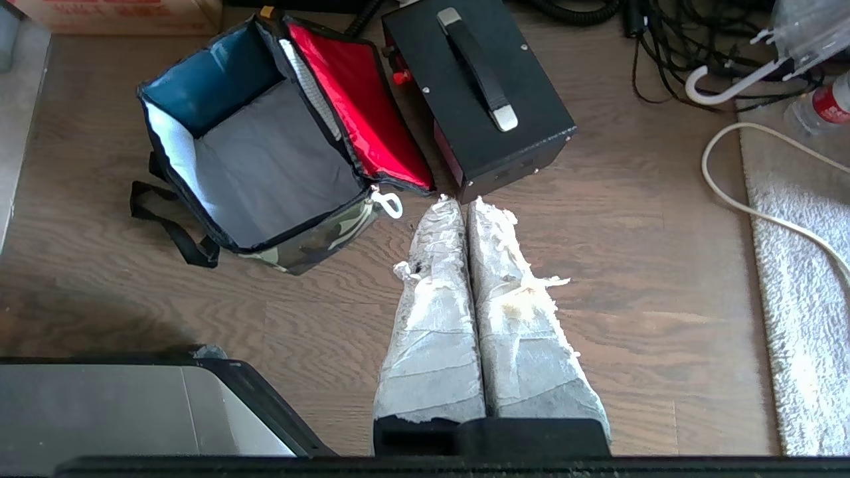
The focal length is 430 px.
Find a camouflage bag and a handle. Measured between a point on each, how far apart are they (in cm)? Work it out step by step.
Camouflage bag: pixel (281, 140), depth ~ 71.8 cm
Handle: pixel (455, 30), depth ~ 58.4 cm
Offset across the image ~ 30.6 cm
Depth offset = 71.8 - 58.4 = 13.4 cm
Total distance = sqrt(offset across the image**2 + depth offset**2) = sqrt(30.6**2 + 13.4**2) = 33.4 cm
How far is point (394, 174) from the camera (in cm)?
57.5
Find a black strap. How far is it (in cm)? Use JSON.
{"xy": [190, 247], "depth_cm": 67.3}
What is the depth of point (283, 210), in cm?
69.3
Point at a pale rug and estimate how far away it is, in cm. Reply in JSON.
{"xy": [798, 188], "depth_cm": 68.3}
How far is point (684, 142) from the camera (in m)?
0.703
